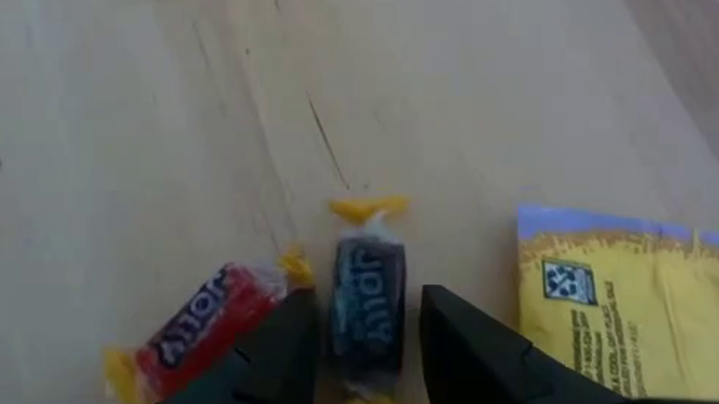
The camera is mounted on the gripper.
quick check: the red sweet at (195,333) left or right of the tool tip The red sweet at (195,333)? left.
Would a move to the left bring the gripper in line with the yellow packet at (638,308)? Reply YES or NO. NO
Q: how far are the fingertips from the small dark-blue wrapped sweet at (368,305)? Distance is 1.1 centimetres.
